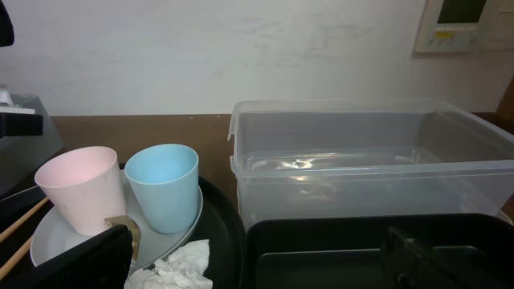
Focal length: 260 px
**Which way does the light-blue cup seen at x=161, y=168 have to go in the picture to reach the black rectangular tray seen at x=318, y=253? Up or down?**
down

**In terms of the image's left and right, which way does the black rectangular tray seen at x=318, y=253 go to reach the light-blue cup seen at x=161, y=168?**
left

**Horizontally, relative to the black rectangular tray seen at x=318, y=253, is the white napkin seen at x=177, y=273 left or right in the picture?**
left

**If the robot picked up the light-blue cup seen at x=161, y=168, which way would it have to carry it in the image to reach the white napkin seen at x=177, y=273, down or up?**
down

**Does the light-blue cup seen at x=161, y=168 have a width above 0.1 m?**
no

